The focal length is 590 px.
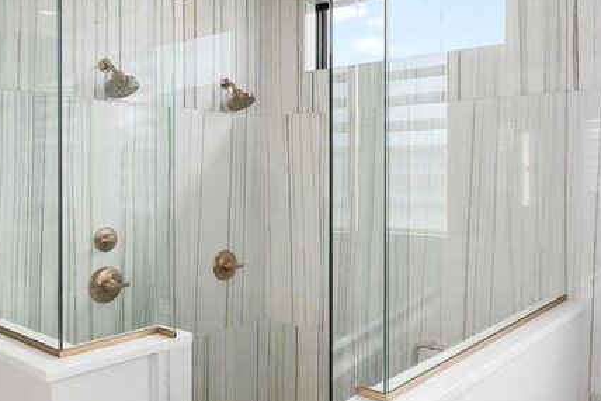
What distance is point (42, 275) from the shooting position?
4.42 ft

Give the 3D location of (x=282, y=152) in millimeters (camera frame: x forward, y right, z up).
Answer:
(1466, -44, 120)

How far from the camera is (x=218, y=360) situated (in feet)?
4.89

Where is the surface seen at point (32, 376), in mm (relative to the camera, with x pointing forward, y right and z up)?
(1201, -544, -356)

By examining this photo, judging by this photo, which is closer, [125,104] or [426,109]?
[426,109]

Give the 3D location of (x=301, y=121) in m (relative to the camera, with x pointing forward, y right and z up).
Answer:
(1.47, 0.00, 0.20)

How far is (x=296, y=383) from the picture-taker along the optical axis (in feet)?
4.92

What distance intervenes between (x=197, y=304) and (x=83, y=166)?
433 millimetres

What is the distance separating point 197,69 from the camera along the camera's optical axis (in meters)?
1.41

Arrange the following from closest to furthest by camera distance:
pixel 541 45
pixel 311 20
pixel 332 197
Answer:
pixel 332 197 → pixel 311 20 → pixel 541 45

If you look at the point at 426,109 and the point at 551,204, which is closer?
the point at 426,109

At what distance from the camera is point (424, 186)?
1.14 metres

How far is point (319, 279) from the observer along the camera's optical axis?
141 centimetres

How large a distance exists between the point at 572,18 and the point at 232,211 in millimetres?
1134

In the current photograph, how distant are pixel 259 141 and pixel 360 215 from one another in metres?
0.51

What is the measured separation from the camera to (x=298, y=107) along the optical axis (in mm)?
1448

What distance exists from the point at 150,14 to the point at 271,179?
19.3 inches

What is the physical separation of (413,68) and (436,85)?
10 cm

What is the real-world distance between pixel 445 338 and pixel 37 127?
3.43 ft

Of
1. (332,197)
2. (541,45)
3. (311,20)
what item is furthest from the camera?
(541,45)

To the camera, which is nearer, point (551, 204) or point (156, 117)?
point (156, 117)

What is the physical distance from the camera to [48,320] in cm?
130

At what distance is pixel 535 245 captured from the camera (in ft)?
5.22
